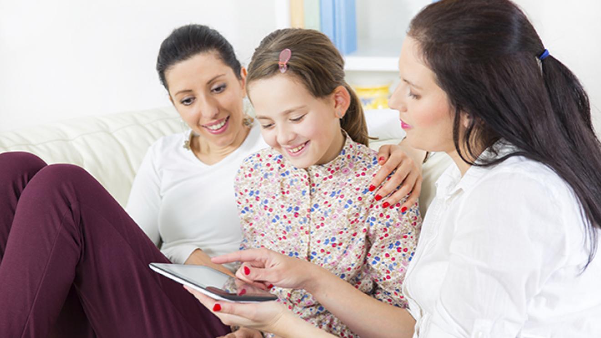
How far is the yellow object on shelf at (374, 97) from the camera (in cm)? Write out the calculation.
Endpoints: (354, 90), (389, 90)
Real size ≈ 15.1 cm
Apparent size = 389 - 354 = 35 px
Focal length ≈ 610 px
Distance = focal length * real size / apparent size = 610 * 15.1 / 35 = 263.2 cm
